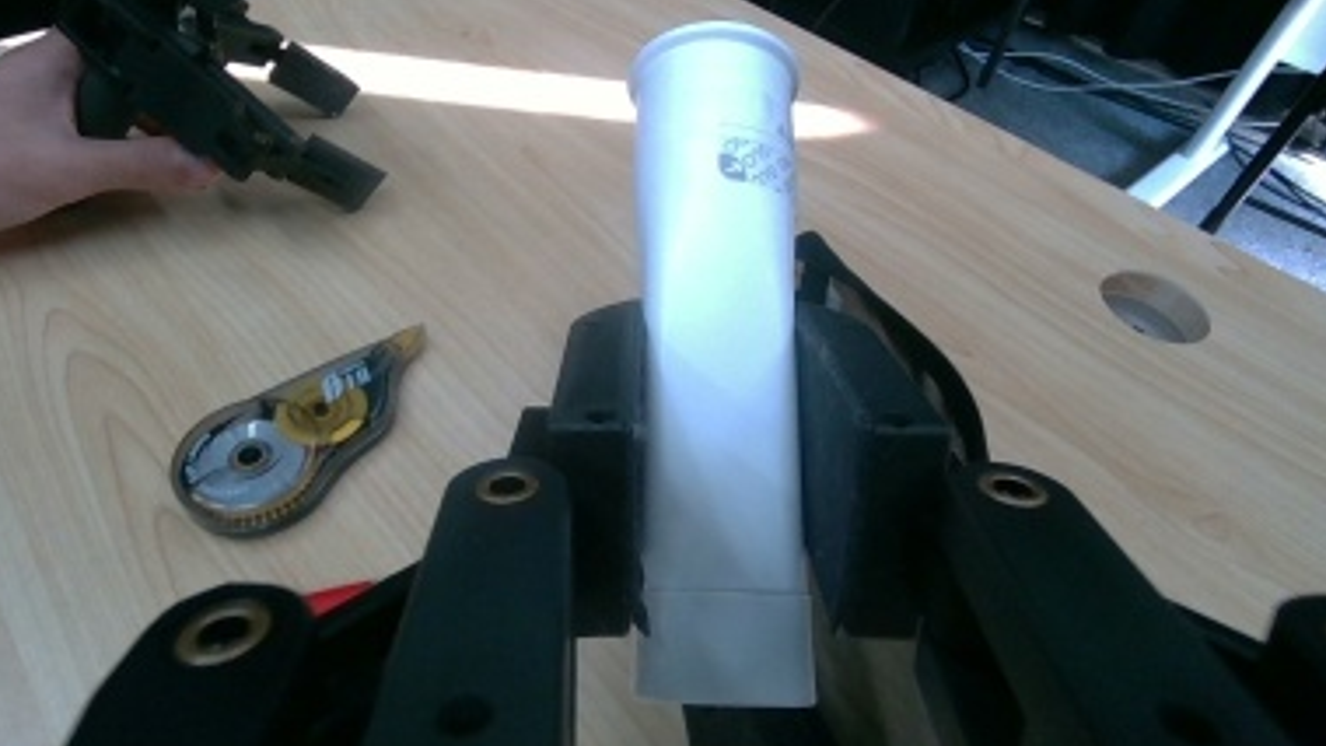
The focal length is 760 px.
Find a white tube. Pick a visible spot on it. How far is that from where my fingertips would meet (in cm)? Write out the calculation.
Where the fingertips would meet: pixel (699, 379), depth ≈ 11.2 cm
White tube: pixel (715, 337), depth ≈ 9.7 cm
Forward = object depth − fingertip depth = 9.7 − 11.2 = -1.5 cm
Right of the fingertips ≈ 0.1 cm
Down from the fingertips ≈ -0.6 cm
Distance = √(forward² + right² + down²) = √((-1.5)² + 0.1² + (-0.6)²) = 1.6 cm
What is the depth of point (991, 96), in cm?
176.6
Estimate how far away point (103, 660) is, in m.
0.22
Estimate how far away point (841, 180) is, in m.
0.42
